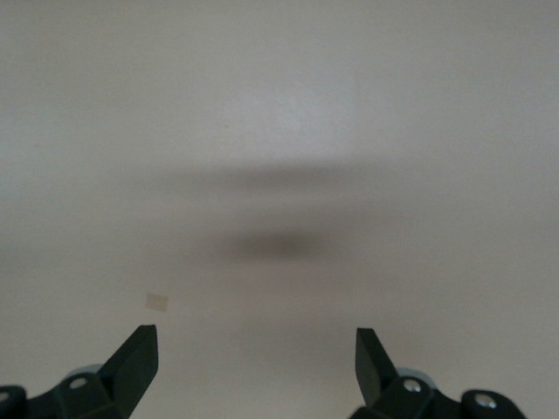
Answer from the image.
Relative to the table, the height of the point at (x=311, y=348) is 0.000 m.
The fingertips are 0.279 m off the table.
